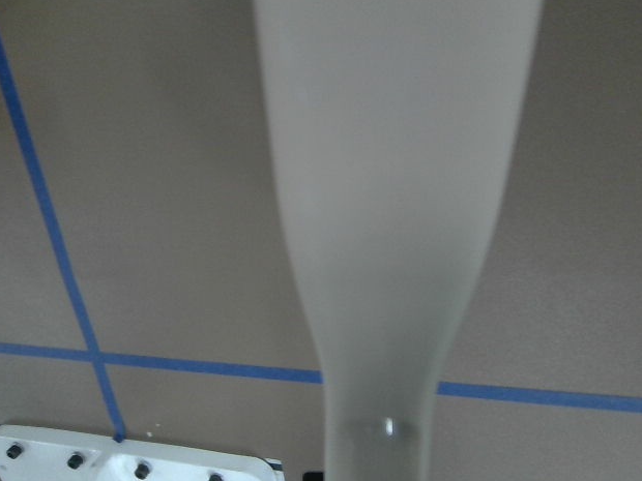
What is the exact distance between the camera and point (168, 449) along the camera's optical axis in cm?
36.5

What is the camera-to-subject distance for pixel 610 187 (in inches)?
8.53

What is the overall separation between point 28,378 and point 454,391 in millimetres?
324

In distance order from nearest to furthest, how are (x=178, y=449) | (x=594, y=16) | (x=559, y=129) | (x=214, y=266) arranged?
(x=594, y=16) → (x=559, y=129) → (x=214, y=266) → (x=178, y=449)

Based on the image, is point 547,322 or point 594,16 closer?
point 594,16

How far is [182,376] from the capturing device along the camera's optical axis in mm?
335

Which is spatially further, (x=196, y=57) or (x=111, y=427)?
(x=111, y=427)

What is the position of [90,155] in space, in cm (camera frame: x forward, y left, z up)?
(27.4, 13.2, 4.9)

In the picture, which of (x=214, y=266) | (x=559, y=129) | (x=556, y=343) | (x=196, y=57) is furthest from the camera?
(x=214, y=266)

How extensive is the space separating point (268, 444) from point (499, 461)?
156 millimetres

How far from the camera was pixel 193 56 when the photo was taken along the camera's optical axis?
235 millimetres

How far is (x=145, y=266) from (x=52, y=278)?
77 mm

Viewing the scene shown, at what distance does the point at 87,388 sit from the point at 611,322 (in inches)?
13.98

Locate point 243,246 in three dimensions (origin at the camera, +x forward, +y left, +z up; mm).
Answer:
(277, 45, -4)

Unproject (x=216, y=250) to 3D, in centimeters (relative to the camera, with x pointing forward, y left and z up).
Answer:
(28.3, 6.1, -0.6)

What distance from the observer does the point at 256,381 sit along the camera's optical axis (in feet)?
1.05

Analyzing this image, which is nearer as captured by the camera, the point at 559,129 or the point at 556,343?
the point at 559,129

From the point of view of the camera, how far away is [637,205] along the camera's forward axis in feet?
0.71

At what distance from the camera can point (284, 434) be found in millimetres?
335

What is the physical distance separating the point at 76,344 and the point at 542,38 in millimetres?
347

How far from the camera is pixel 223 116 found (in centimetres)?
24.5

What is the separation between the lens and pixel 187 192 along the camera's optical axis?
27.0 centimetres

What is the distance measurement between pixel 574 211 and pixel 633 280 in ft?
0.16
